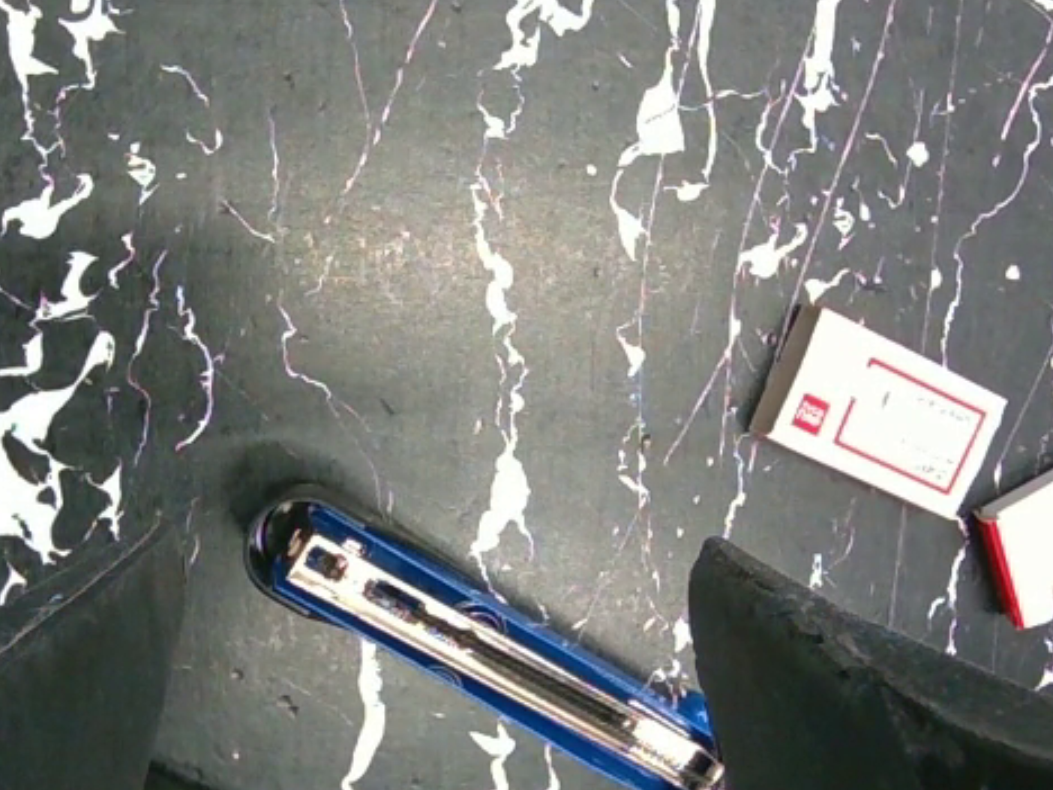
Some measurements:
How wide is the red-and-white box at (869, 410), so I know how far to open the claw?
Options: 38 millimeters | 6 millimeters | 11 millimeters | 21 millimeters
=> 38 millimeters
